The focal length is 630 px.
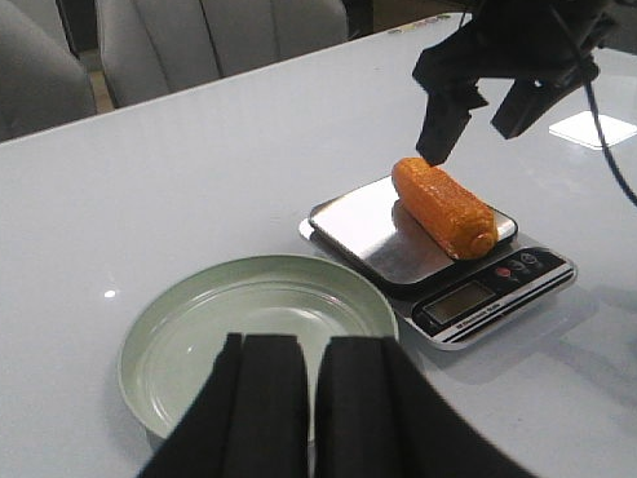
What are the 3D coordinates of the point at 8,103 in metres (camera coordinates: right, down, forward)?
(-0.505, -0.220, 1.032)

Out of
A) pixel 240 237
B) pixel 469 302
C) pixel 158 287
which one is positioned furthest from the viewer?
pixel 240 237

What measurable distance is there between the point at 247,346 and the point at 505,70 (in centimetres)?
31.9

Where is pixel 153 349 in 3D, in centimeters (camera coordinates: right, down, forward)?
(-12.1, 8.1, 46.6)

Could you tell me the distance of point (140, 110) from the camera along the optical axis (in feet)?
2.891

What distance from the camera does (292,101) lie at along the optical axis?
87.4cm

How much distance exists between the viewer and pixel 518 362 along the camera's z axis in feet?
1.493

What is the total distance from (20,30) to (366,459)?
3.608 feet

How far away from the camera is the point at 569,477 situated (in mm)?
380

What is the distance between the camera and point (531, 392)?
0.433m

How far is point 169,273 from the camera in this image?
570mm

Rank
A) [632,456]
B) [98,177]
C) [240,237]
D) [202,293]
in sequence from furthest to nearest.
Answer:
[98,177], [240,237], [202,293], [632,456]

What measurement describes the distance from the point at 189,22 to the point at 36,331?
0.841m

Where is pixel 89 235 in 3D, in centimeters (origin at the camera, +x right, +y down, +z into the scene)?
(-22.7, -0.3, 63.0)

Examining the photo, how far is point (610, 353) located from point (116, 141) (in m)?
0.615

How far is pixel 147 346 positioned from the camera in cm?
46.6

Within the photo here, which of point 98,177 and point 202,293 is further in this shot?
point 98,177

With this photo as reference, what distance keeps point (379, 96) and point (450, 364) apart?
498 millimetres

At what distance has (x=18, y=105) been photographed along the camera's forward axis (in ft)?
3.384

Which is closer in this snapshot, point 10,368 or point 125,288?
point 10,368

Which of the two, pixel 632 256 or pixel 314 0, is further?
pixel 314 0

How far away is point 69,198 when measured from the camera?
696 mm

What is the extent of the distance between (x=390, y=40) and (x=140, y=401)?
31.65 inches
